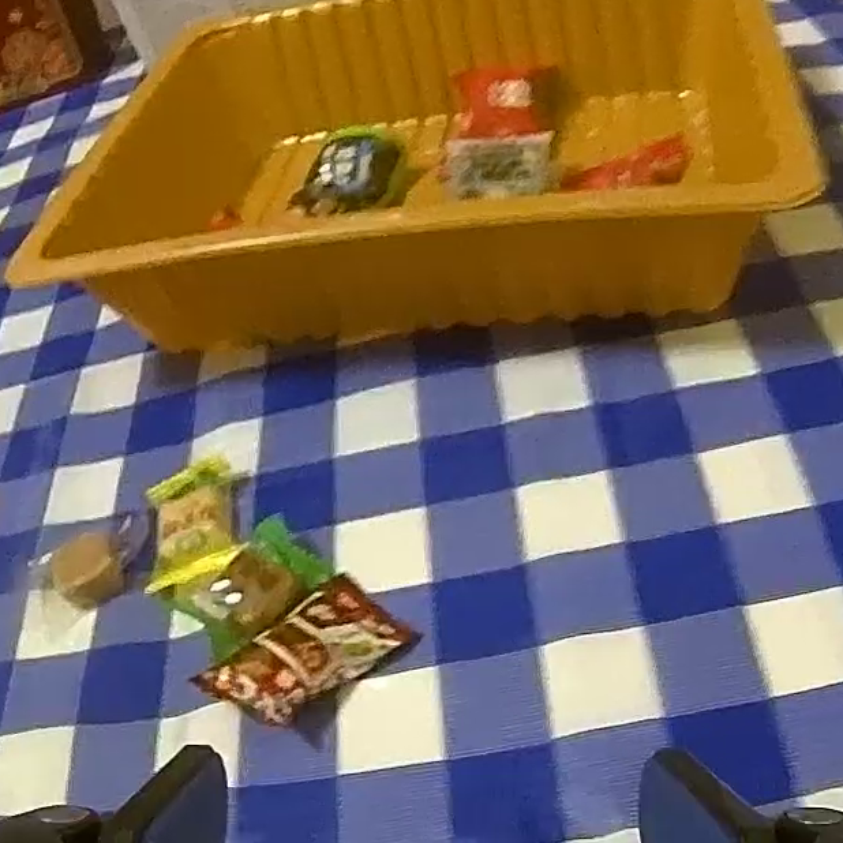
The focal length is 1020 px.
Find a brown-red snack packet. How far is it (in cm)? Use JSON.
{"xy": [338, 636], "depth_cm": 26.7}
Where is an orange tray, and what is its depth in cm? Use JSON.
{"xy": [656, 44], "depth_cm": 41.2}
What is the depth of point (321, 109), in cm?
46.2
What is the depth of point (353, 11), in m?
0.429
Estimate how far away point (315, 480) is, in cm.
32.1
